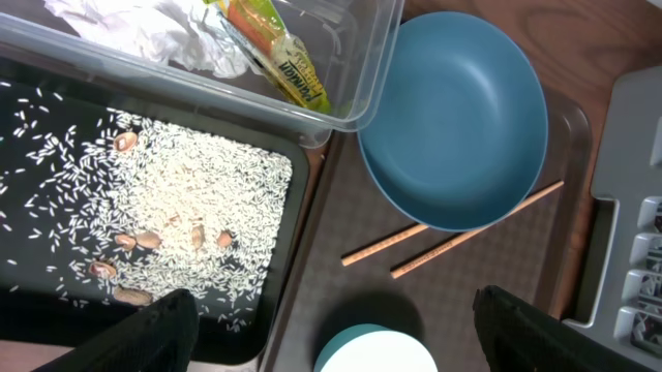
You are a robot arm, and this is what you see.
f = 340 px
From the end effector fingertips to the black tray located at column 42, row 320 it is 286 millimeters.
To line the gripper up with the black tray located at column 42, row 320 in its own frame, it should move 224 millimeters left and 135 millimeters down.
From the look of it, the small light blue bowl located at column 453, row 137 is 358 millimeters from the camera.
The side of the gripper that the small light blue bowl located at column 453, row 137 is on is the right.
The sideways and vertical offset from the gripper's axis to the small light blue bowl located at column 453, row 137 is 128 millimeters right and 39 millimeters down.
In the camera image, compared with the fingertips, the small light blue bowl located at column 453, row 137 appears higher.
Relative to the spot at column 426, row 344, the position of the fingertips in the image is higher.
